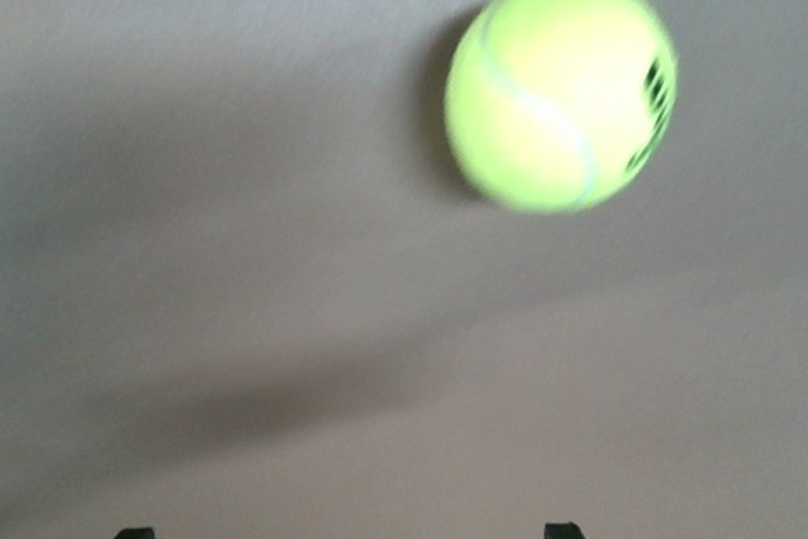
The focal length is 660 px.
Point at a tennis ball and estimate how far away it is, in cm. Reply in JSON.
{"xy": [563, 94], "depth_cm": 17.6}
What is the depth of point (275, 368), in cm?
25.1
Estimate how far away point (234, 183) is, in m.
0.223
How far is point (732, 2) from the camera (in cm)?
23.1
